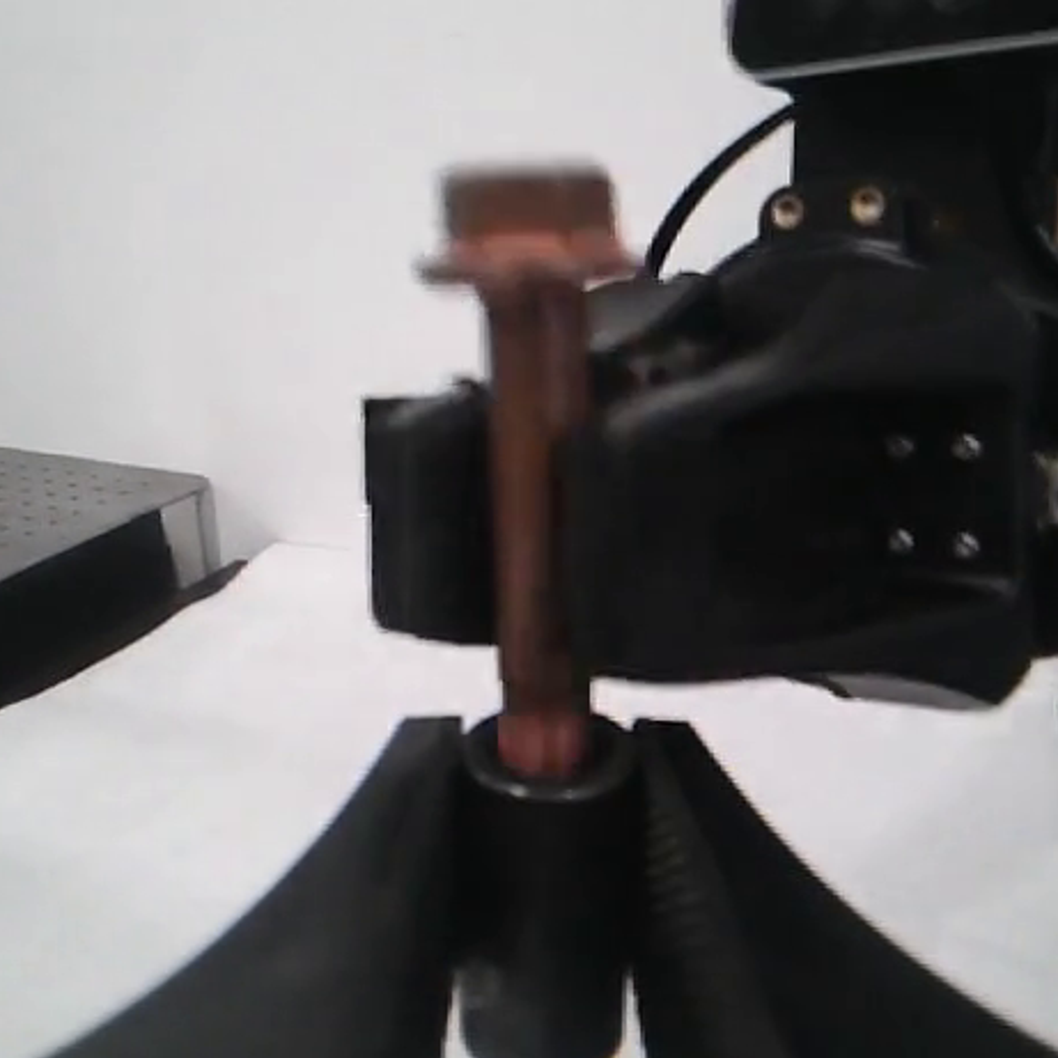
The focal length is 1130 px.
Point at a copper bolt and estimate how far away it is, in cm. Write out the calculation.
Location: (531, 235)
Opposite edges: (527, 170), (527, 774)
Size in pixels = 774 - 170 = 604 px
True size ≈ 5.3 cm
Distance = focal length · true size / size in pixels = 1130 · 5.3 / 604 = 9.9 cm
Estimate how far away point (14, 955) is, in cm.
49.1
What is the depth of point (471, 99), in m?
0.67
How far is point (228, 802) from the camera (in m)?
0.59
